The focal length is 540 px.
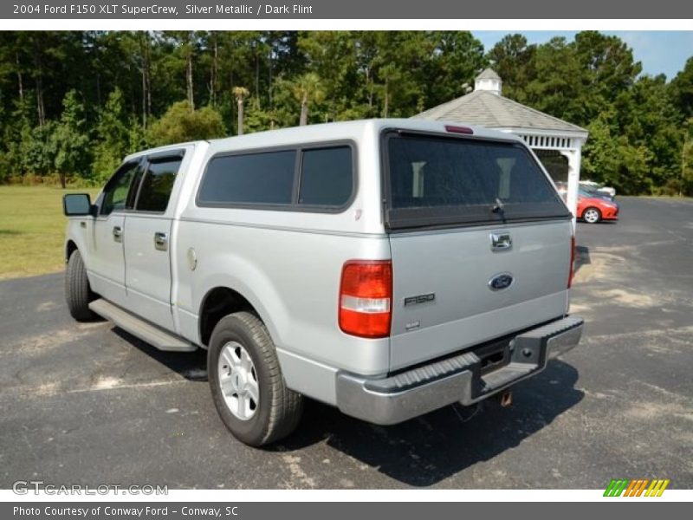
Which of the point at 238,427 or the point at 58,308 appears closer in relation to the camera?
the point at 238,427

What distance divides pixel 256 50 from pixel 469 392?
69.5 metres

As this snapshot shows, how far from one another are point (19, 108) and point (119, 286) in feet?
212

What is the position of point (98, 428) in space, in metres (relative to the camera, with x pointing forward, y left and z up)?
(3.83, 1.77, -1.20)

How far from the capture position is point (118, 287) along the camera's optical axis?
512cm

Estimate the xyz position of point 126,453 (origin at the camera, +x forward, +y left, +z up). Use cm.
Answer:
(350, 144, -126)

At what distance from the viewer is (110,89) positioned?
219 ft

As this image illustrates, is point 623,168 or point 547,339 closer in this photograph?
point 547,339

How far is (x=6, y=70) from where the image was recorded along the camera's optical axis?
57.5 metres

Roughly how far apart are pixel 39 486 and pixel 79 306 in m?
3.45

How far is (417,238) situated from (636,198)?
151 ft

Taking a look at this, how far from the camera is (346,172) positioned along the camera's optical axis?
296 centimetres

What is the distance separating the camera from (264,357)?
325 cm

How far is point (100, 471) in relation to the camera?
130 inches

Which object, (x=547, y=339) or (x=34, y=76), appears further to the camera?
(x=34, y=76)

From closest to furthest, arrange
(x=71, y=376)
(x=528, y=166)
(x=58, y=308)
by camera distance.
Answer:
(x=528, y=166), (x=71, y=376), (x=58, y=308)

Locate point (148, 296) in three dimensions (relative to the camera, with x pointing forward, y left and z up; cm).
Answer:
(457, 169, -31)

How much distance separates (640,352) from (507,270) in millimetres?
3236

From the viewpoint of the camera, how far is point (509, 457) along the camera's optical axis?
137 inches

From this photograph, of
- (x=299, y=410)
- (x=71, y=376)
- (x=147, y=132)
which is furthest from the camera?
(x=147, y=132)

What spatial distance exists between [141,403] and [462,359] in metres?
2.63

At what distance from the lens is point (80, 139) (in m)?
49.2

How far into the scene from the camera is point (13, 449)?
354 centimetres
